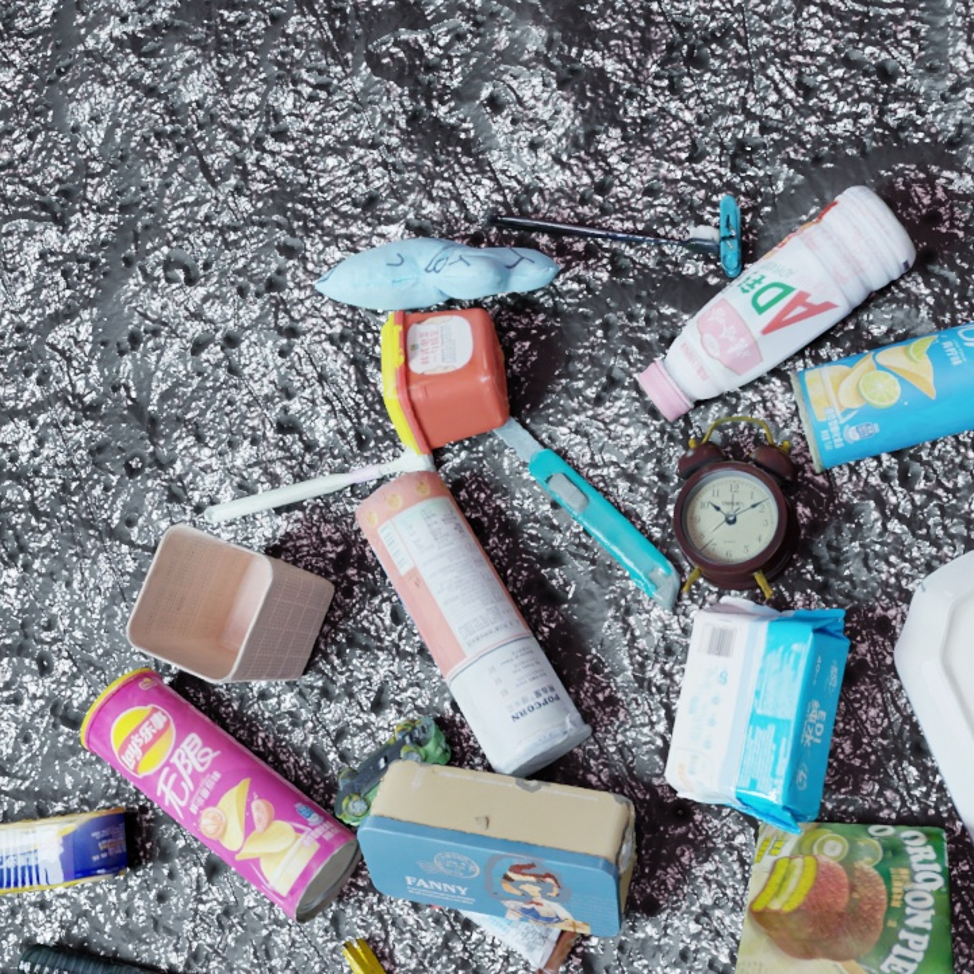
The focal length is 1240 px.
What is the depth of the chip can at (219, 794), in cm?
87.5
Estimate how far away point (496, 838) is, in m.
0.77
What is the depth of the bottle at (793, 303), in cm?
83.8
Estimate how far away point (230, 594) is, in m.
0.83
